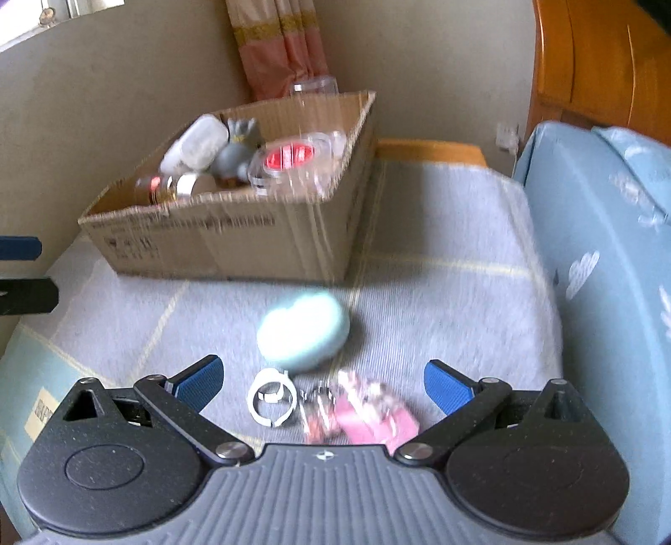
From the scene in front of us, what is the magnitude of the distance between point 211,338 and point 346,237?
0.403 feet

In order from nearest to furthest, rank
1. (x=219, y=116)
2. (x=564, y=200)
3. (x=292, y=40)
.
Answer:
(x=219, y=116)
(x=564, y=200)
(x=292, y=40)

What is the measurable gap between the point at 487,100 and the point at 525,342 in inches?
42.54

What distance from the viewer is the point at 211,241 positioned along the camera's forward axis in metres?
0.21

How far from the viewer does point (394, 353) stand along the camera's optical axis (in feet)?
0.62

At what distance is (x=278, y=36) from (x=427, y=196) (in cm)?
69.8

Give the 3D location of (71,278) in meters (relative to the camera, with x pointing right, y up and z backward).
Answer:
(-0.317, 0.010, -0.297)

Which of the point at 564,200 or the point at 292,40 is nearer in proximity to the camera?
the point at 564,200

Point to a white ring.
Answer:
(271, 397)

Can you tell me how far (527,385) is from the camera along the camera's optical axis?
156 mm

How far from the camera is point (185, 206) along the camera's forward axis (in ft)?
0.62

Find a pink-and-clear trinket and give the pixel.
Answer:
(364,411)

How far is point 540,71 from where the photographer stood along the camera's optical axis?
1.894 feet

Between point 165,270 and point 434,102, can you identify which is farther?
point 434,102

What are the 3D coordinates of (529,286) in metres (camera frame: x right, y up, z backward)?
(0.157, 0.001, -0.203)

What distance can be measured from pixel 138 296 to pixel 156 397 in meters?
0.22

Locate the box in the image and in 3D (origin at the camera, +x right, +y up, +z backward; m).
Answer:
[235,234], at (-0.060, 0.035, -0.202)

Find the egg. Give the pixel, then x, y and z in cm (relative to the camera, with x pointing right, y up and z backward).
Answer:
(304, 329), at (-1.2, -2.5, -18.4)

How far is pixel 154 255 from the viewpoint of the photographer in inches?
9.50

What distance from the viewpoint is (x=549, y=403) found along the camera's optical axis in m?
0.07

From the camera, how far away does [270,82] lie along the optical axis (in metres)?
0.75
